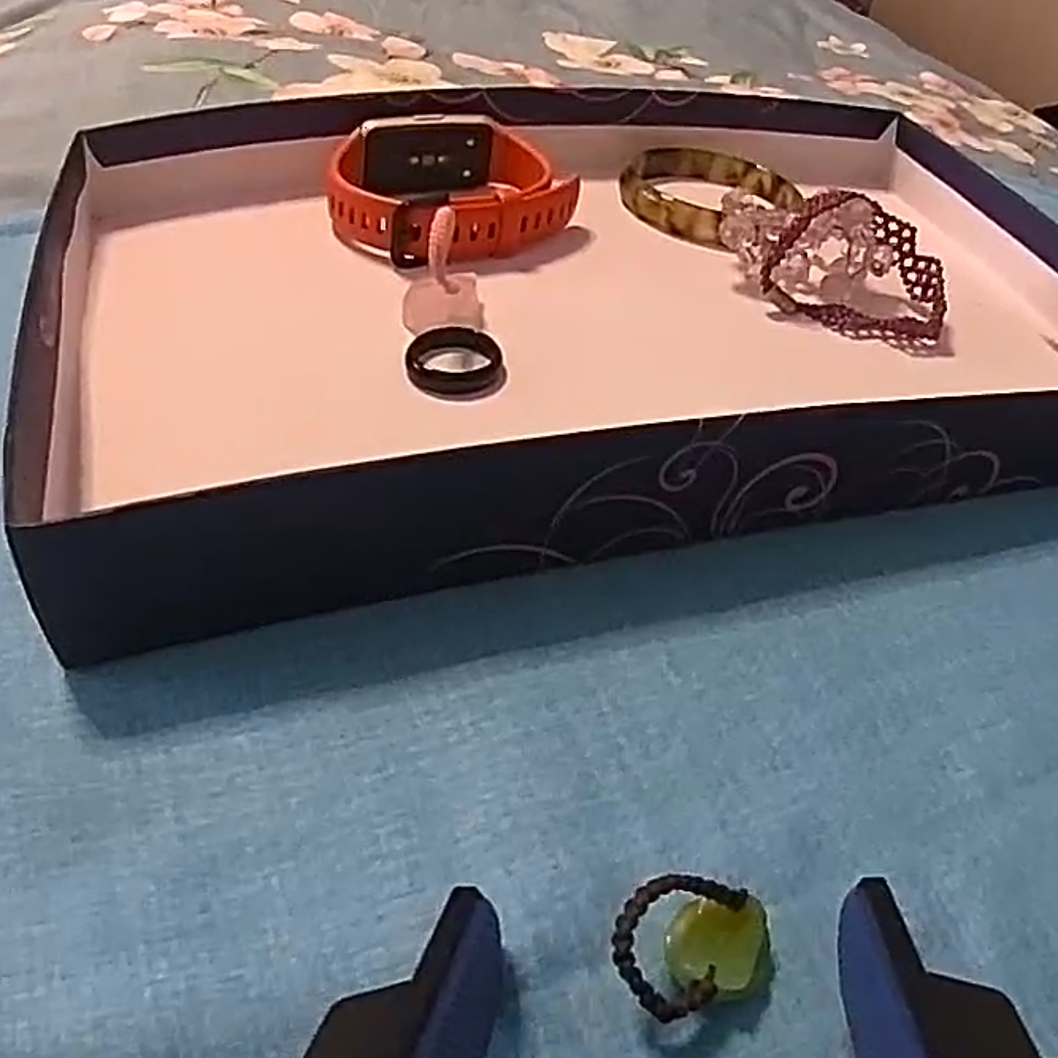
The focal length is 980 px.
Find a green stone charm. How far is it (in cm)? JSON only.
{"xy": [724, 944], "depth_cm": 12.9}
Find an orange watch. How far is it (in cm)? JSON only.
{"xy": [381, 149], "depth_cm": 25.4}
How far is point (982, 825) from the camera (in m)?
0.160
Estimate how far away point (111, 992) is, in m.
0.111
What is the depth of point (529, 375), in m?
0.217
